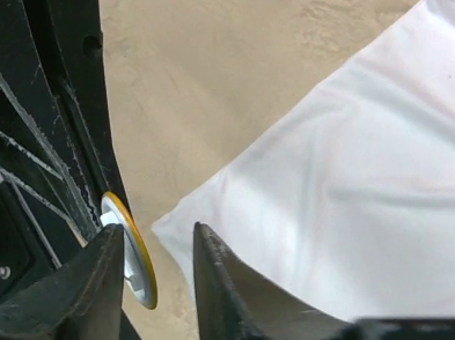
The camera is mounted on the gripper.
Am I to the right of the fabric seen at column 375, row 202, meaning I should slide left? nope
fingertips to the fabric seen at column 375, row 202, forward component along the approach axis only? Around 11.5 centimetres forward.
